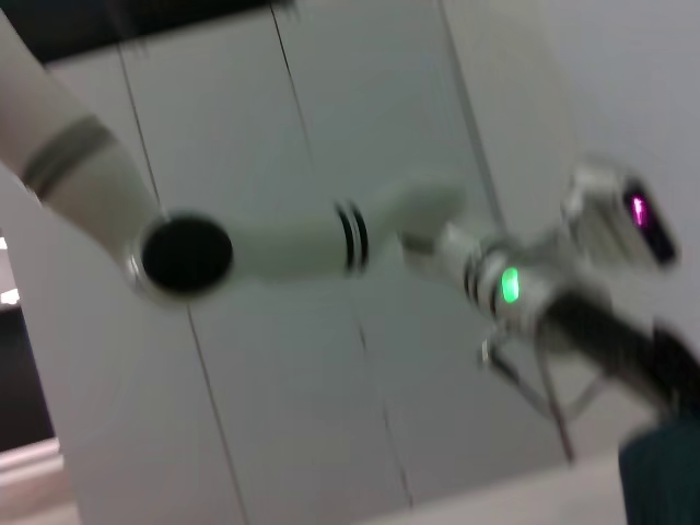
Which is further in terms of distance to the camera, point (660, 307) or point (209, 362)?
point (209, 362)

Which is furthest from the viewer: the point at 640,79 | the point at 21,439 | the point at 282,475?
the point at 21,439

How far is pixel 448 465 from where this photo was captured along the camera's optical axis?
1542mm

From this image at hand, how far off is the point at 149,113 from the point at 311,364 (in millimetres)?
720

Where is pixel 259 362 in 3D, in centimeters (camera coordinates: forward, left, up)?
(155.9, 23.0, -23.1)

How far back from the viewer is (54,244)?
5.180ft

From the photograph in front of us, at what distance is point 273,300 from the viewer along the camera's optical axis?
156.8 centimetres

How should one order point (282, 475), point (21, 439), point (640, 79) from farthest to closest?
point (21, 439)
point (282, 475)
point (640, 79)

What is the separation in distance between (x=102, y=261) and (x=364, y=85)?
29.64 inches

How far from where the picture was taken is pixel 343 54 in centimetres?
161.1

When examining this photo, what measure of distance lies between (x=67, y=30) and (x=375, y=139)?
3976 mm

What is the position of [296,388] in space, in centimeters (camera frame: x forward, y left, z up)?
(155.5, 14.2, -29.2)

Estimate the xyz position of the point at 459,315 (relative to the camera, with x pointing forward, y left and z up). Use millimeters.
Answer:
(1557, -242, -120)

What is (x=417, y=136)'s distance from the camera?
5.217ft

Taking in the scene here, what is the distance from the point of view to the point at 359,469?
1.543 meters

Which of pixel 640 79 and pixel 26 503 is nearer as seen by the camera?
pixel 640 79

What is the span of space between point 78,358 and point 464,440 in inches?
36.22

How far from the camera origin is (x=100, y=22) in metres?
4.674

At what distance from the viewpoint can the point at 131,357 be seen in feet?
5.117

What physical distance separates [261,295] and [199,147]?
389 mm

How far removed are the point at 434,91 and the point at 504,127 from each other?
285mm

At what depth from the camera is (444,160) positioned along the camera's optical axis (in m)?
1.584

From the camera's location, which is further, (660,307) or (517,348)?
(517,348)
